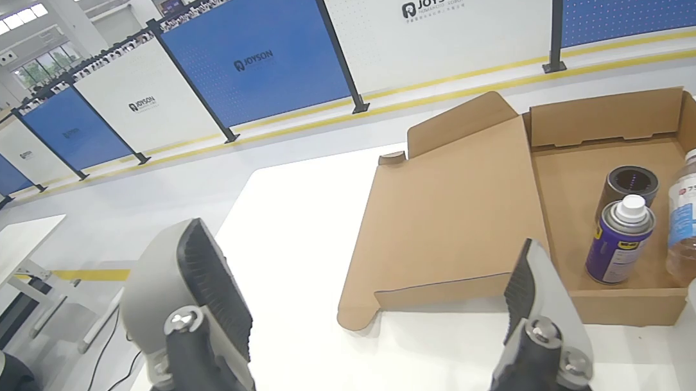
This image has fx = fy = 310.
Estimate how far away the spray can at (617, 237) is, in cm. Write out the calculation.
Real size ≈ 4.4 cm
Edges: (597, 227), (641, 250)
Size in the image = sqrt((641 - 597)^2 + (250 - 227)^2) = 50 px
Distance from the camera = focal length * real size / size in the image = 310 * 4.4 / 50 = 27.3 cm
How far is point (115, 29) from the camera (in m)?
3.551
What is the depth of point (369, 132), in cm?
236.0
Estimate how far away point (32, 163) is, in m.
4.475
